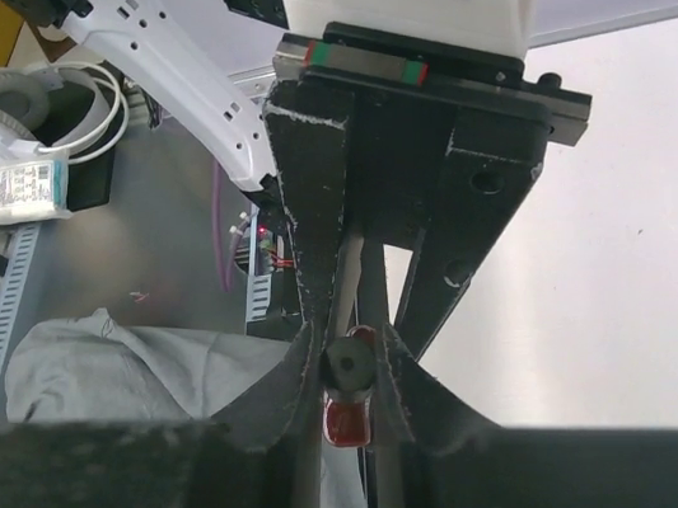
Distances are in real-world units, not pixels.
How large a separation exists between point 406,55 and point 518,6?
0.027 metres

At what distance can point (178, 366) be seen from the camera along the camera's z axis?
1.620 ft

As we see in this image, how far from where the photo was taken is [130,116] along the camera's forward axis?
79.7 cm

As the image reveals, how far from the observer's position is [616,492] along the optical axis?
3.0 cm

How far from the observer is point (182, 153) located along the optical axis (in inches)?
29.03

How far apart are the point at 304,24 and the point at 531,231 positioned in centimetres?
46.6

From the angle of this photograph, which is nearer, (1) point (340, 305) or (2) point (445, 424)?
(2) point (445, 424)

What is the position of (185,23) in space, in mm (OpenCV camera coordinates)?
(-214, -321, 709)

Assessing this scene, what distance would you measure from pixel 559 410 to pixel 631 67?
0.436 m

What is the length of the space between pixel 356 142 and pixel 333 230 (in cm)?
2.6

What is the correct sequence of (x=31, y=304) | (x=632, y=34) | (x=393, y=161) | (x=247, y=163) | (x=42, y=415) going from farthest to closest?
(x=31, y=304) > (x=632, y=34) > (x=42, y=415) > (x=247, y=163) > (x=393, y=161)

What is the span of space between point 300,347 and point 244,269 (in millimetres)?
508

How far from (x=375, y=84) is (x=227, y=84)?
0.345m

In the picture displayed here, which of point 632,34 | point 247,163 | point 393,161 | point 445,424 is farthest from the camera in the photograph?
point 632,34

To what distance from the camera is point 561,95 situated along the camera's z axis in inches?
4.70

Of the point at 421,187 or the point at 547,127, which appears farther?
the point at 421,187

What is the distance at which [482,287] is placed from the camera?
0.523 meters

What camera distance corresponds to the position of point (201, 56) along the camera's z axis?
1.374ft

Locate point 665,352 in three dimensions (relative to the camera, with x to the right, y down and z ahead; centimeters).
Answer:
(30.5, 9.2, 44.6)

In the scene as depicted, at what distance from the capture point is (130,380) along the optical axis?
47.8cm

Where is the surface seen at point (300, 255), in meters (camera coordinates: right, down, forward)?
(-0.012, 0.001, 0.154)

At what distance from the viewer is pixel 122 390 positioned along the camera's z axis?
0.471m

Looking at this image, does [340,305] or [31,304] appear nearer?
[340,305]
